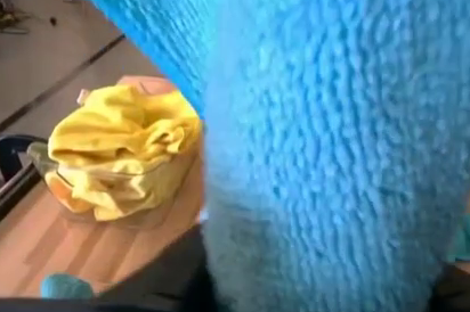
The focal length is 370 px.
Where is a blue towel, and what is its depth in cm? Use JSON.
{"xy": [347, 58], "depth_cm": 5.4}
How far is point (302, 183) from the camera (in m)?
0.061
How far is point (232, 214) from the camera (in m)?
0.066
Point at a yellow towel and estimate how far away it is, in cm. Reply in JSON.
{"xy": [123, 142], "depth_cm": 47.1}
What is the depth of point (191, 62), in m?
0.090
